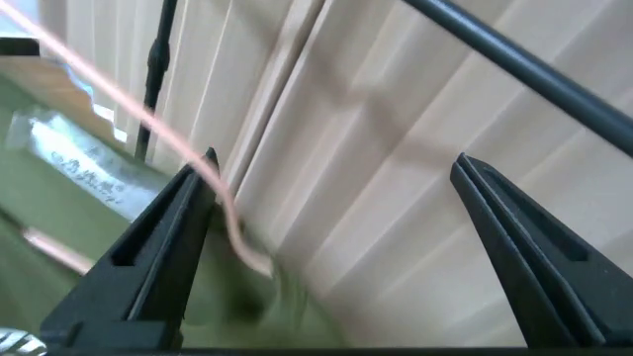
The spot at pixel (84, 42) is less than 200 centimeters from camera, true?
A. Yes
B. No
A

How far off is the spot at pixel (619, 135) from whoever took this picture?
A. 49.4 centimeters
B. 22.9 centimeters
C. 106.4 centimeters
B

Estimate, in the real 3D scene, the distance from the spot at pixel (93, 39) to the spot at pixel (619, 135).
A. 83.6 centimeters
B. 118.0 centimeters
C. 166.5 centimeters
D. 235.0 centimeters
B

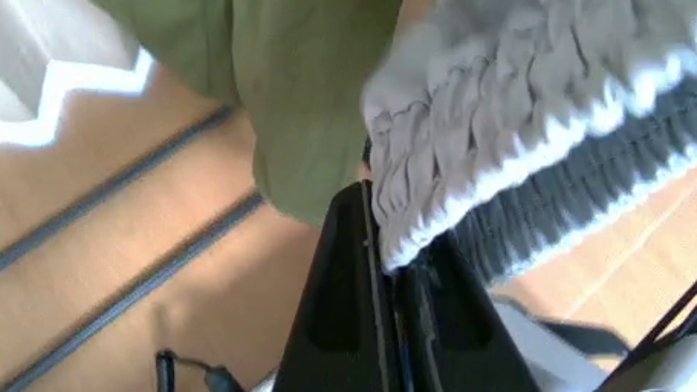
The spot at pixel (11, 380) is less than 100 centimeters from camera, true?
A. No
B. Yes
B

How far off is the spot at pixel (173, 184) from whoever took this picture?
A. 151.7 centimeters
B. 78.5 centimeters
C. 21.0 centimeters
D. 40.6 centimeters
B

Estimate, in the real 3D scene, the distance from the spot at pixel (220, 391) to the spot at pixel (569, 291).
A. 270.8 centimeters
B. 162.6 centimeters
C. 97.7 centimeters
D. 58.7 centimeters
D

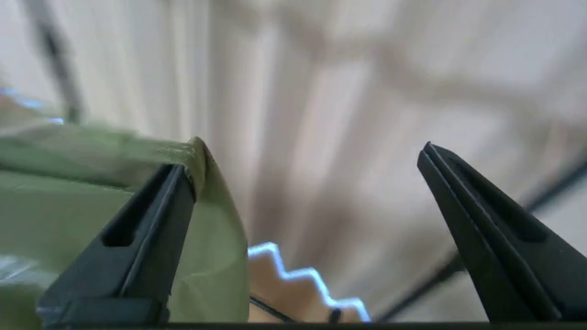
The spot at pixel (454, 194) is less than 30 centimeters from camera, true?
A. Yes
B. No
A

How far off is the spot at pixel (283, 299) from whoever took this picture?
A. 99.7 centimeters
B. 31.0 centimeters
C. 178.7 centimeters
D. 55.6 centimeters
A

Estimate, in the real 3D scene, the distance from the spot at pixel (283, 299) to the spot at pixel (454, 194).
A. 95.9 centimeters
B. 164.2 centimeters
A

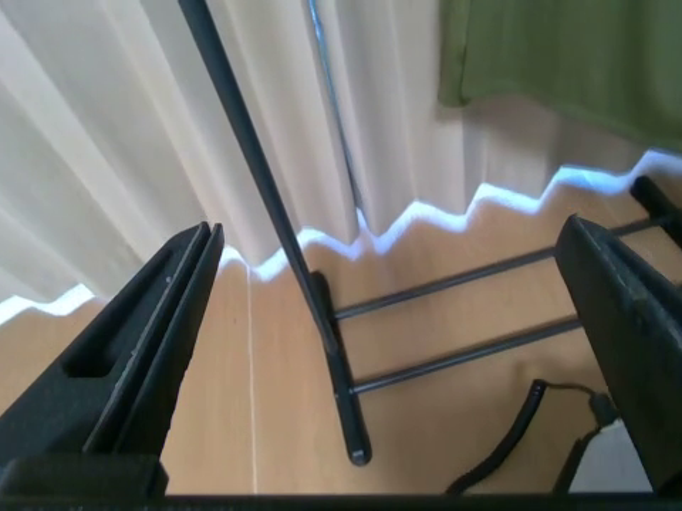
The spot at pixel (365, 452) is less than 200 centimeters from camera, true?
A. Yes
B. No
A

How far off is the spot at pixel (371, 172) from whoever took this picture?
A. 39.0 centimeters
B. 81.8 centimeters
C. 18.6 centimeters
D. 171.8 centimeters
B

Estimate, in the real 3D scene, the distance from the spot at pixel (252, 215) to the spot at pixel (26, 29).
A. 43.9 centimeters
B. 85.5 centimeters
A

